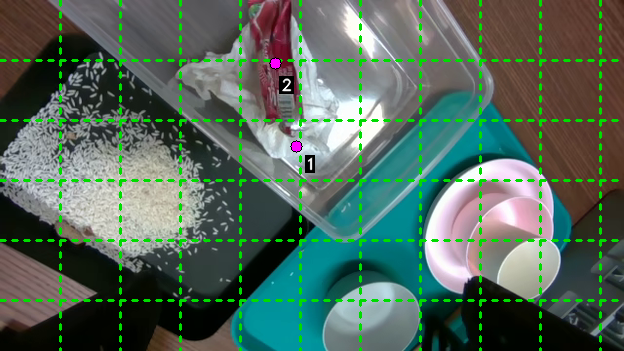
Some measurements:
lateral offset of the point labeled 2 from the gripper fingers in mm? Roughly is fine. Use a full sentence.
To line the gripper up with the point labeled 2, it needs to move 33 mm left.
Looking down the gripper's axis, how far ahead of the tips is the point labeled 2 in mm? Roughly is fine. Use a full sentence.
The point labeled 2 lies ahead of the gripper tips, along the gripper axis, by 218 mm.
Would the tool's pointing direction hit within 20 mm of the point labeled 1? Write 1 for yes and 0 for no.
0
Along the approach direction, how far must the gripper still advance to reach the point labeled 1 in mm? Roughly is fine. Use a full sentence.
To be level with the point labeled 1, the gripper must still advance 215 mm.
